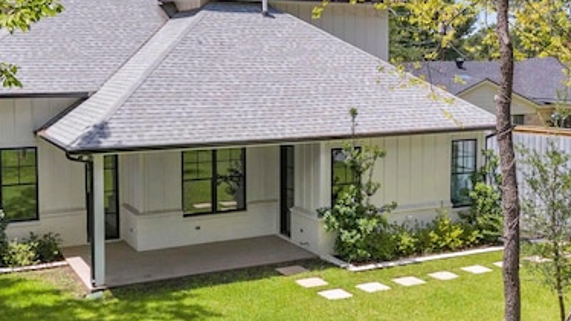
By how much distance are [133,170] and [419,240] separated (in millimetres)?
6252

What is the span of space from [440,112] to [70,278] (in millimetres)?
8690

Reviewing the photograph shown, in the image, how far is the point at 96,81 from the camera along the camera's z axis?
15749mm

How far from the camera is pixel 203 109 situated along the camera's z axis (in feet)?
46.6

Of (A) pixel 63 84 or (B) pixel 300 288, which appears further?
(A) pixel 63 84

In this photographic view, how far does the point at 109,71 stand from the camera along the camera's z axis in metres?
16.2

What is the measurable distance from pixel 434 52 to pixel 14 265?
1014 centimetres

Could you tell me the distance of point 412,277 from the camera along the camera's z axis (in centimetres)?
1327

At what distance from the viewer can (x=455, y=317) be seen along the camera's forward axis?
1083cm

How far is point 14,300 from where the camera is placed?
469 inches

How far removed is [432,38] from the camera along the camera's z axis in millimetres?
7668

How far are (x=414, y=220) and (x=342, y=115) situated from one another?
9.43 ft

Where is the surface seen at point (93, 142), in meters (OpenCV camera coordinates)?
(-3.27, -0.30, 12.30)

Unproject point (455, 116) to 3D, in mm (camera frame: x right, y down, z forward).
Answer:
(3837, -977, 16110)

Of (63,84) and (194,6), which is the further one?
(194,6)

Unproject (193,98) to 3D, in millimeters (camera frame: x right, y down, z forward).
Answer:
(-1845, -1232, 14421)

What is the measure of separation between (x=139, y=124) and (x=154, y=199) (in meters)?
2.59

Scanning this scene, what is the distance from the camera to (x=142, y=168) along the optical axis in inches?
592

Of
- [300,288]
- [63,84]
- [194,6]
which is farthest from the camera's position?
[194,6]

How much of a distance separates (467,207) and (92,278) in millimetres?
8676

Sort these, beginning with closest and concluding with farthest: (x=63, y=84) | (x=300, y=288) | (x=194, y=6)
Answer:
1. (x=300, y=288)
2. (x=63, y=84)
3. (x=194, y=6)

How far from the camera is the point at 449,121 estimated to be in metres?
15.9

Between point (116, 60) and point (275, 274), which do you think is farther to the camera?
point (116, 60)
